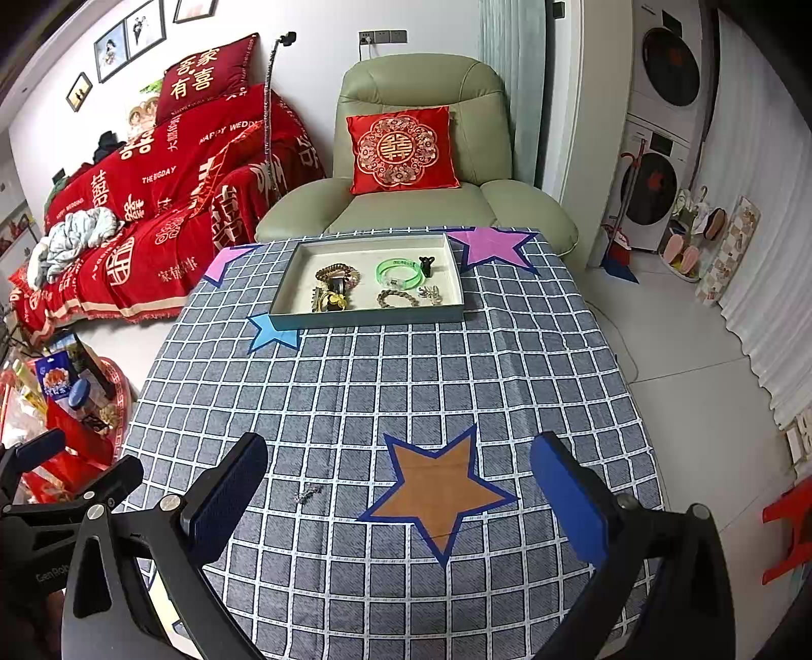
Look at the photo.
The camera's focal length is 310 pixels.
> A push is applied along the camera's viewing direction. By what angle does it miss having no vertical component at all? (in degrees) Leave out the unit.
47
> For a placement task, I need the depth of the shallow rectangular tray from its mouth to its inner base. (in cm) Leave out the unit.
2.6
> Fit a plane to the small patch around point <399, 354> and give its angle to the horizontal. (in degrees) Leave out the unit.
0
